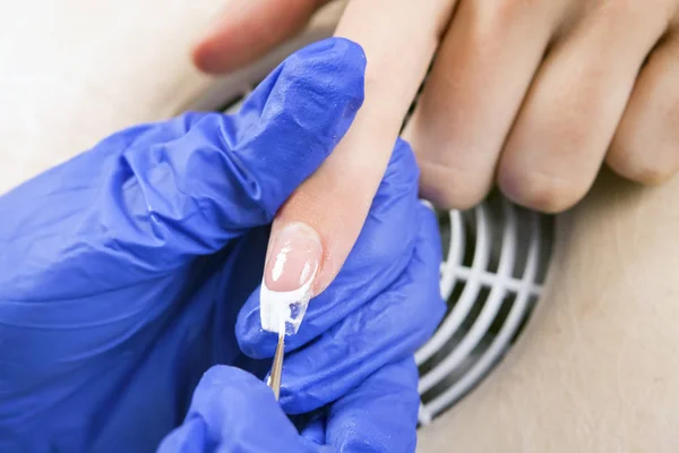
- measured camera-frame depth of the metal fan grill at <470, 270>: 21.1 cm
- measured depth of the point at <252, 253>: 18.7 cm
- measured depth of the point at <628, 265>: 17.8 cm
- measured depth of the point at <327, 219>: 16.1 cm
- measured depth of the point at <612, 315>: 17.5 cm
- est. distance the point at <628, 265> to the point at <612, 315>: 1.1 cm
